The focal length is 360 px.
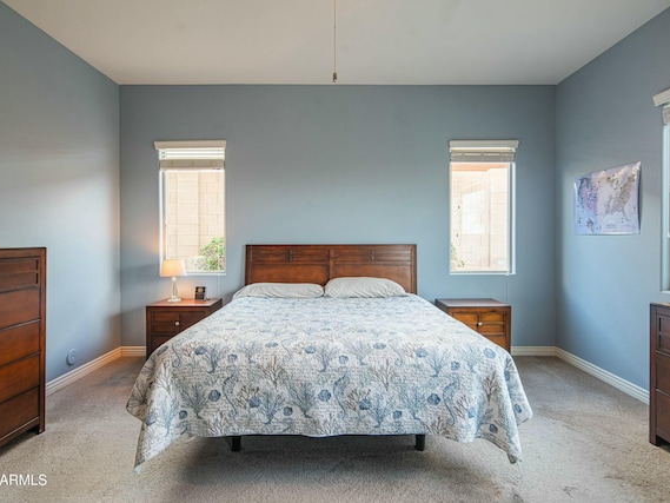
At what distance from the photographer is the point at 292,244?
397 centimetres

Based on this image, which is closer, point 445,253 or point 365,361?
point 365,361

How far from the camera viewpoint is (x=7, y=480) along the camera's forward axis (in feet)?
6.29

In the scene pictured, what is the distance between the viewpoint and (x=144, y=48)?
3.20 m

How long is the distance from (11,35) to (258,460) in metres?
3.43

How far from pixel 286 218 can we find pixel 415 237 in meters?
1.42

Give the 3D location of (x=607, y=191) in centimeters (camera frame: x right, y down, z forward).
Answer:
(239, -53, 318)

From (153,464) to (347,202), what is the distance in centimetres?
283

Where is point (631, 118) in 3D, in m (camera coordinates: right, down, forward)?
(2.41, -1.08, 2.93)

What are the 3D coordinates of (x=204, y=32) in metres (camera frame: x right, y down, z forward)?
(-1.05, -1.76, 2.95)

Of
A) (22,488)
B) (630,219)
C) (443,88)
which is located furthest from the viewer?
(443,88)

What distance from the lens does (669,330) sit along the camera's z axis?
206 centimetres

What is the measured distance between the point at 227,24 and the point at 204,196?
178cm

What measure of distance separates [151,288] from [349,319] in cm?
255

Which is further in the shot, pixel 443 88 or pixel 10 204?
pixel 443 88

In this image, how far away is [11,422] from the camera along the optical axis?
214cm

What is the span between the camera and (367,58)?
336 centimetres

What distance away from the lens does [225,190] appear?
13.0ft

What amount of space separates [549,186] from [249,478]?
3958 millimetres

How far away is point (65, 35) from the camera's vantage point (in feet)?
9.93

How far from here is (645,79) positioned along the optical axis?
9.20 ft

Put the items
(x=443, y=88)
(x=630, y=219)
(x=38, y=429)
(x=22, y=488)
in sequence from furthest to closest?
(x=443, y=88)
(x=630, y=219)
(x=38, y=429)
(x=22, y=488)

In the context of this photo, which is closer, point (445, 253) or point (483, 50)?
point (483, 50)
